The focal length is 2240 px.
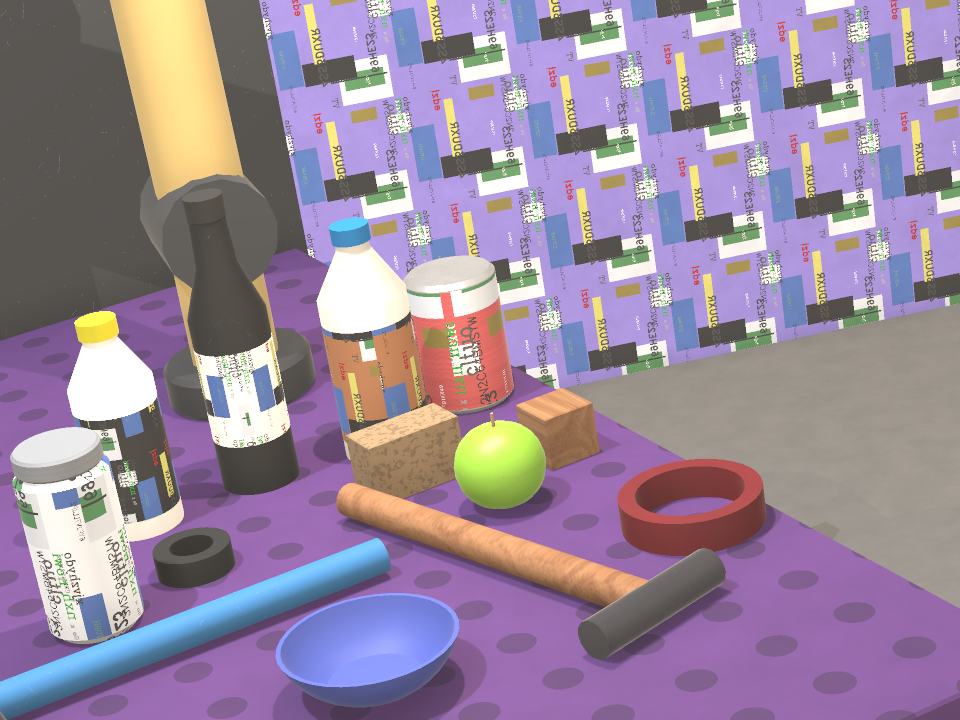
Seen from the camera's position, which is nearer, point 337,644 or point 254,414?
point 337,644

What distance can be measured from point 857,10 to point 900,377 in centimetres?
67.8

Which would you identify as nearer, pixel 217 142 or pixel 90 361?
pixel 90 361

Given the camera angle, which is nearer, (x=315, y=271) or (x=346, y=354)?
(x=346, y=354)

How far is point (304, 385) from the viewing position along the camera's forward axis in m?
1.870

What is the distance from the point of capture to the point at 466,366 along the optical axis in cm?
176.5

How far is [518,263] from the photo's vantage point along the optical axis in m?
4.159

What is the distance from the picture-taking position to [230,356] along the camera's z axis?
165.9 centimetres

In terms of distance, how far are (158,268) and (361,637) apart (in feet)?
2.697

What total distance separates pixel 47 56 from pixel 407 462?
65.5cm

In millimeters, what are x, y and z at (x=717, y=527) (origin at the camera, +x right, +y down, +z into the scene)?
(158, 112, 1493)

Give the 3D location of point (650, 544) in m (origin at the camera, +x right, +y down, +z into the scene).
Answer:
(0.115, 0.124, 1.509)

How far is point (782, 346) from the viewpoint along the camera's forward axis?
4.283m

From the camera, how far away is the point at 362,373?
1687 millimetres

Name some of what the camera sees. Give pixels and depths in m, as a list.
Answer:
- cube (561, 426): 1.651 m
- bottle (367, 333): 1.675 m

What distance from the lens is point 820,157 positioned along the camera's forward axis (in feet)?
13.749

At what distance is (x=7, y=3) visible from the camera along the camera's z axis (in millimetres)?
2041

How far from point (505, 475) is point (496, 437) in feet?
0.093
